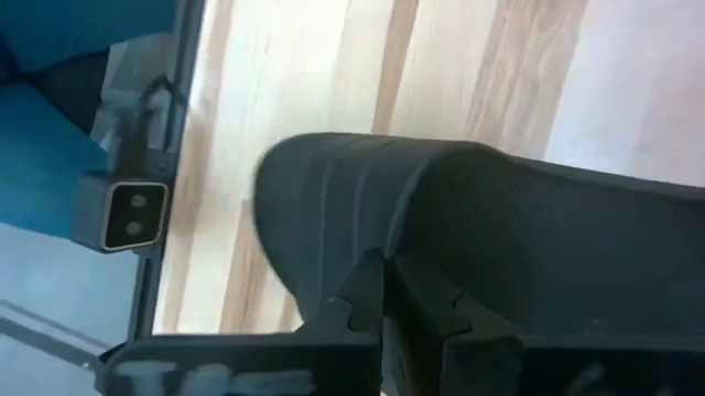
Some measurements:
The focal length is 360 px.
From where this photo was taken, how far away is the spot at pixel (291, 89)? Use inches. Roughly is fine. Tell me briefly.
The depth of the spot at pixel (291, 89) is 9 in.

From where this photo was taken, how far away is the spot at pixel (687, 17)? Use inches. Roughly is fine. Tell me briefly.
The depth of the spot at pixel (687, 17) is 7 in.

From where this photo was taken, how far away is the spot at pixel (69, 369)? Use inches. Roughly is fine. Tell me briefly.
The depth of the spot at pixel (69, 369) is 55 in.

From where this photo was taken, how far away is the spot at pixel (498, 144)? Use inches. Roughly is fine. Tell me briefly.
The depth of the spot at pixel (498, 144) is 8 in.

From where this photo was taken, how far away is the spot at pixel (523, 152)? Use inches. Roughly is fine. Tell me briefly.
The depth of the spot at pixel (523, 152) is 8 in.

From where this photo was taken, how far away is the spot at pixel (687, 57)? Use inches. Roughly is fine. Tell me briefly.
The depth of the spot at pixel (687, 57) is 7 in.

